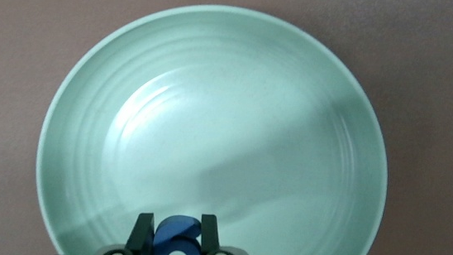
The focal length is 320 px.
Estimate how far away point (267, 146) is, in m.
0.199
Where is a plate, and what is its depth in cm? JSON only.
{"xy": [218, 110], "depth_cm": 19.8}
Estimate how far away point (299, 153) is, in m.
0.198
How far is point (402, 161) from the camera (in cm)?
20.1
